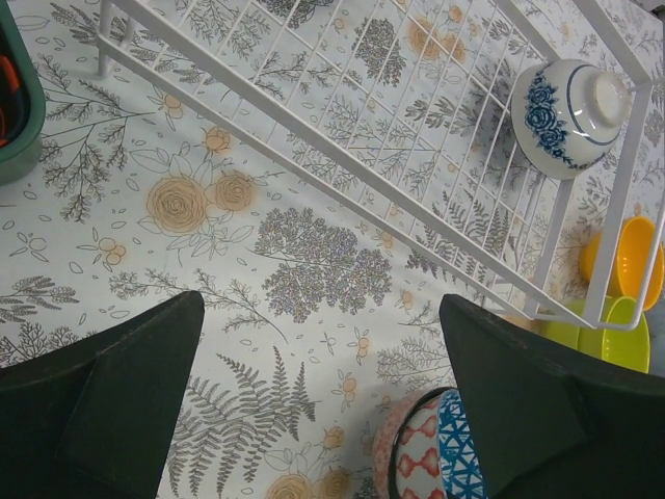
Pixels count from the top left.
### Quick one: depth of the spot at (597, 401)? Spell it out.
six centimetres

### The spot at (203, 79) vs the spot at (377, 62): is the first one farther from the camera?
nope

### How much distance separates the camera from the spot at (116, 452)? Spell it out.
nine centimetres

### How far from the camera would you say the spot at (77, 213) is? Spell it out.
twenty-five centimetres

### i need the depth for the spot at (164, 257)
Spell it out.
twenty-seven centimetres

